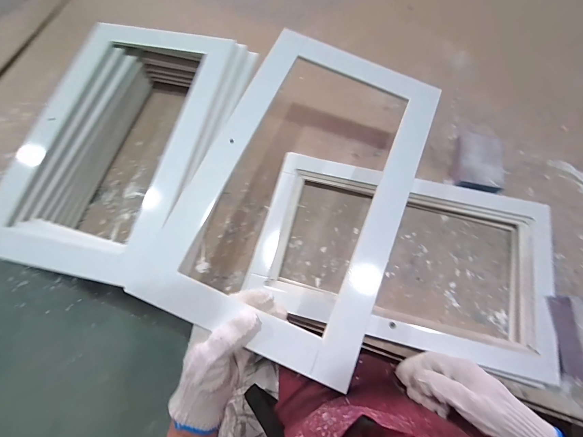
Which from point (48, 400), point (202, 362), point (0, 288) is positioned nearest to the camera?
point (202, 362)

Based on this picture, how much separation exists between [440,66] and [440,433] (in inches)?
23.78

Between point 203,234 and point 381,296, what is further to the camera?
point 203,234

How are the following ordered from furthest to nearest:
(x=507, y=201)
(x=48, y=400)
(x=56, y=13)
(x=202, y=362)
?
(x=48, y=400), (x=56, y=13), (x=507, y=201), (x=202, y=362)

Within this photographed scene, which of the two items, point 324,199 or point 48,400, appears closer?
point 324,199

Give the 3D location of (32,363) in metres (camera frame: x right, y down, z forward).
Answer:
(-1.055, 0.590, 1.105)

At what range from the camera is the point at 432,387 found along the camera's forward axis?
31.9cm

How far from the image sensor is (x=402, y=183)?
0.350 m

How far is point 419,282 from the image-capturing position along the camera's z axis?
16.44 inches

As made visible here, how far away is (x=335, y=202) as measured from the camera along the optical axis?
0.463 meters

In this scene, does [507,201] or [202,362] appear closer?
[202,362]

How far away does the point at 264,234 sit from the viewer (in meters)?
0.439

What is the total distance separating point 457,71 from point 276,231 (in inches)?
19.57

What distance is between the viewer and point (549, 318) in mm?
367

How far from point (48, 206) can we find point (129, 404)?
3.897ft

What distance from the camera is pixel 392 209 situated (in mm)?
342

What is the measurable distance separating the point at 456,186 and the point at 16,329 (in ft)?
5.469

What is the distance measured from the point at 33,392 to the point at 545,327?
1620 mm

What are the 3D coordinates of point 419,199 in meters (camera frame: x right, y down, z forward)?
(0.208, -0.030, 0.442)

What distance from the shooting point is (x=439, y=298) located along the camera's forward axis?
1.340 feet

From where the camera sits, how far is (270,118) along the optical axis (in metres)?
0.516

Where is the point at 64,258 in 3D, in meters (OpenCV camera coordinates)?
(-0.297, 0.053, 0.355)

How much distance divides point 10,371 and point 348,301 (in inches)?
59.45
